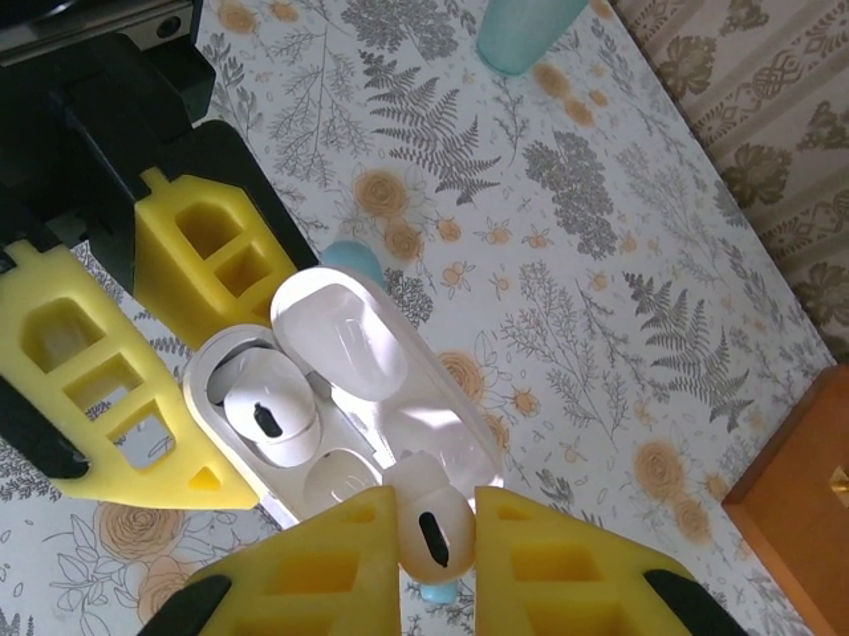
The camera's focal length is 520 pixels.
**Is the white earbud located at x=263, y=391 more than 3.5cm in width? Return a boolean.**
false

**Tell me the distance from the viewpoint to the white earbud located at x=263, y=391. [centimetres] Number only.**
9.0

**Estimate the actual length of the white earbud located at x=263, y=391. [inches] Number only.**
0.9

